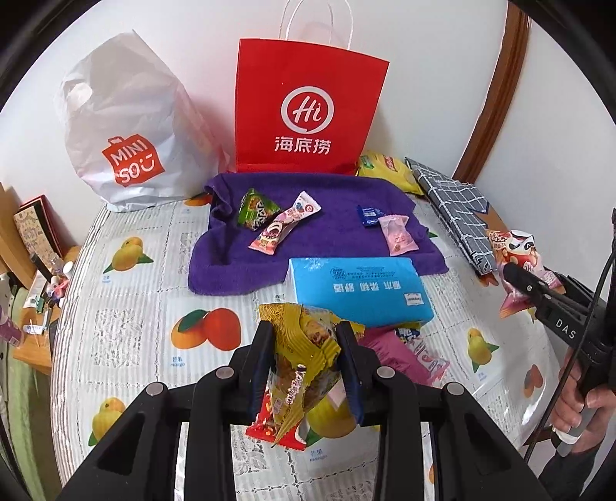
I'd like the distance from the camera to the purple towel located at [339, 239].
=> 35.6 cm
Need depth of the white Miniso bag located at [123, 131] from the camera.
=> 21.0 cm
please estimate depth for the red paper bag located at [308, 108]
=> 31.0 cm
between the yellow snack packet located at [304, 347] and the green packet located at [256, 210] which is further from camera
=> The green packet
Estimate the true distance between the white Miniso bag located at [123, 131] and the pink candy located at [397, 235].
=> 43.7 cm
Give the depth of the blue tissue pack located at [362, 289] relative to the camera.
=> 23.4 cm
